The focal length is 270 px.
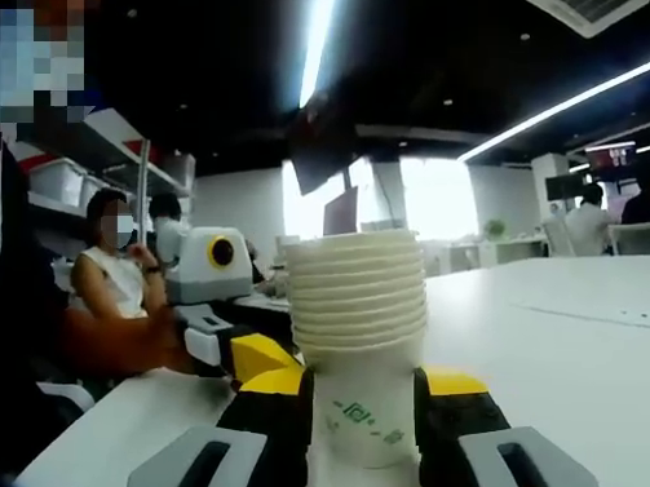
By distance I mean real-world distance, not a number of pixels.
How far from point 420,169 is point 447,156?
78.4 centimetres

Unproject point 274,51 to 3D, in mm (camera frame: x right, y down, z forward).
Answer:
(-562, -1891, 2201)

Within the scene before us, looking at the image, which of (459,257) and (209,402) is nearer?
(209,402)

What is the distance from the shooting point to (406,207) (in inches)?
208.26

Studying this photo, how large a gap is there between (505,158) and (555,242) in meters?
4.982

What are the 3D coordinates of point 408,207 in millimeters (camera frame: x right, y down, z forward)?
(1676, -734, 5297)

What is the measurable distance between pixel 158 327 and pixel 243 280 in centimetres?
10.2

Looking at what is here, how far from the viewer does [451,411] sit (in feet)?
0.220

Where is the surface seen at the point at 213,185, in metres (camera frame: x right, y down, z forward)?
(-2.167, -1.108, 4.925)

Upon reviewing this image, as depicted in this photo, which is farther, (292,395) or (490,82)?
(490,82)

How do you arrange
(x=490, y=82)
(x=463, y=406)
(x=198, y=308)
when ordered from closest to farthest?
(x=463, y=406)
(x=198, y=308)
(x=490, y=82)

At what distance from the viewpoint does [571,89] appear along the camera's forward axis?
85.83 inches

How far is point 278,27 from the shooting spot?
1.870m

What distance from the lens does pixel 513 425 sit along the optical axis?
4.59 inches

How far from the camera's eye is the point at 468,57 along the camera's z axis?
2.216m

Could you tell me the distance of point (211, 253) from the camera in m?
0.221

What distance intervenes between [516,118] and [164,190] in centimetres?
532.3

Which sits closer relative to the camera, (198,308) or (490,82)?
(198,308)

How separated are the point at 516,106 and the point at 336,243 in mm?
4674

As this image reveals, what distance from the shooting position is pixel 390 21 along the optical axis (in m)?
1.836

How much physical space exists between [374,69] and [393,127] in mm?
1654

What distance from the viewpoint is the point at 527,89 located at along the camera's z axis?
2555mm

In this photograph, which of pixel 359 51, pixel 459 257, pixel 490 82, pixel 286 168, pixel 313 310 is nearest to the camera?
pixel 313 310
